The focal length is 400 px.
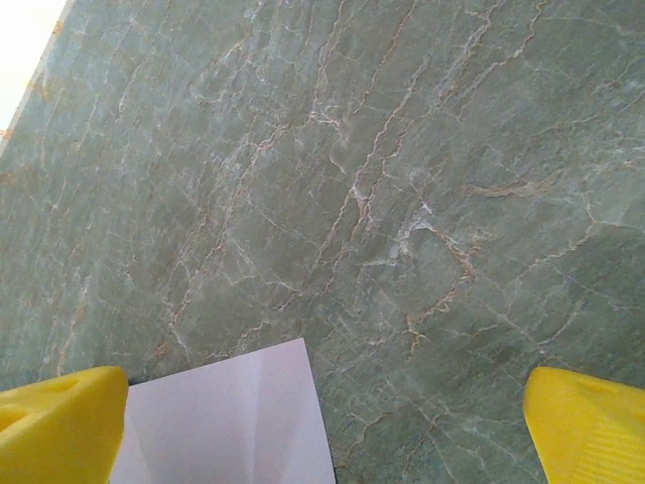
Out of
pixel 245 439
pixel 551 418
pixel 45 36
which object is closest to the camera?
pixel 551 418

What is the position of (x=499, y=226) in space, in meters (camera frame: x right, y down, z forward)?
(0.058, -0.004, 0.132)

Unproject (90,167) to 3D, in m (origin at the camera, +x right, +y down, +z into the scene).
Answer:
(-0.185, -0.055, 0.305)

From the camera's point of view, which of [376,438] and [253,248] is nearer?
[376,438]

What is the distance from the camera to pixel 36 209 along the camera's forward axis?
360 millimetres

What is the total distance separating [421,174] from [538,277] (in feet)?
0.178

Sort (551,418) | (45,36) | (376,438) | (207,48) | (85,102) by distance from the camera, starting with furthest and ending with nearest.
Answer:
(45,36) > (85,102) > (207,48) > (376,438) > (551,418)

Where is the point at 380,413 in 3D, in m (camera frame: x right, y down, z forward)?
(0.021, 0.067, 0.151)

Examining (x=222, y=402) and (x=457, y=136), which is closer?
(x=457, y=136)

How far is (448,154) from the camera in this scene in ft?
0.472

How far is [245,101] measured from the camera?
0.209m

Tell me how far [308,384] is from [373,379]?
0.032 m

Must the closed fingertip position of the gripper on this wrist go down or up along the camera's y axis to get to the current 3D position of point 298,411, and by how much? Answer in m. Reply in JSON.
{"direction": "down", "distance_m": 0.041}

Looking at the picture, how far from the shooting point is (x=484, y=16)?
140 millimetres

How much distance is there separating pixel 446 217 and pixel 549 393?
7.1 centimetres

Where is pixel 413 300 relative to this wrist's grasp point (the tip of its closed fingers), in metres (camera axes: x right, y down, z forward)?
(0.032, -0.012, 0.054)

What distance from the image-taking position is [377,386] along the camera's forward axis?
15.3cm

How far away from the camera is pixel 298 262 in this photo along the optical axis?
18.0 centimetres

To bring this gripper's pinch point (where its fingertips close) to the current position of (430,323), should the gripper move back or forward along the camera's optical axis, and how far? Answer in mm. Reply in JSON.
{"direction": "forward", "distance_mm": 49}

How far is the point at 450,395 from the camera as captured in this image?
5.38 inches

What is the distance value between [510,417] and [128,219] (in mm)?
250

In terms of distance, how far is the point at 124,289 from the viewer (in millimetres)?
262

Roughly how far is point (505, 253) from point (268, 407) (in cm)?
12.4

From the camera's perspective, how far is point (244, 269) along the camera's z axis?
0.199 metres

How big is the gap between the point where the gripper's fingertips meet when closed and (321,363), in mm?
77

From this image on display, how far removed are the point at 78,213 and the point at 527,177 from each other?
12.65 inches

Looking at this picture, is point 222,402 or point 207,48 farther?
point 207,48
